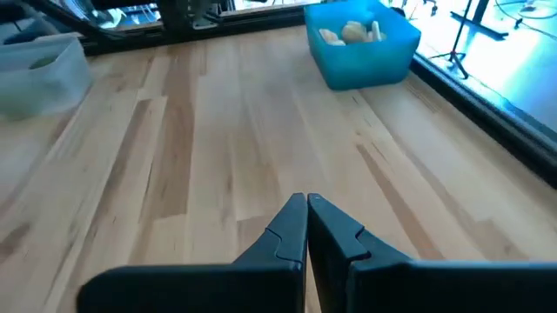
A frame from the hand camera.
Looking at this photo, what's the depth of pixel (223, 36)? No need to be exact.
59 cm
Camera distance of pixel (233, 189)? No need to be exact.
27 cm
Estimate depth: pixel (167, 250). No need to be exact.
23 cm
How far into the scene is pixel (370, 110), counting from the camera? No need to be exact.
35 cm
